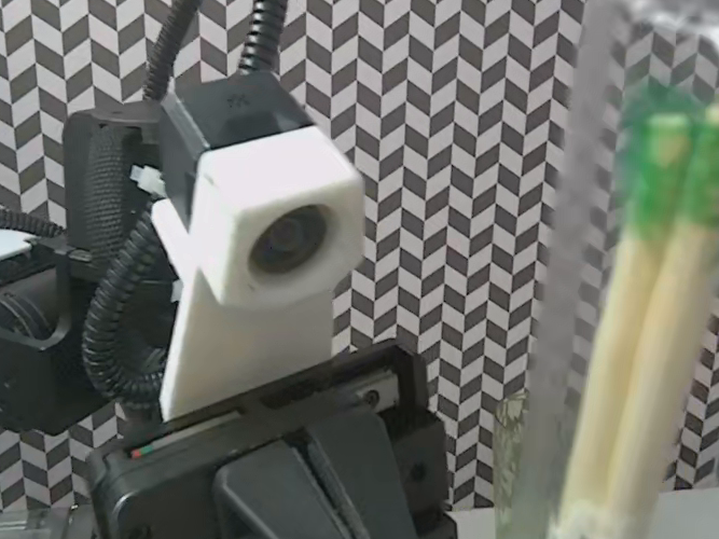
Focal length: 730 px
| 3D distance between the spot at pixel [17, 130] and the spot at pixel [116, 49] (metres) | 0.12 |
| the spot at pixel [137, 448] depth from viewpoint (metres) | 0.18 |
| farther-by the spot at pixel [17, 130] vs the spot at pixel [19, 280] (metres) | 0.35 |
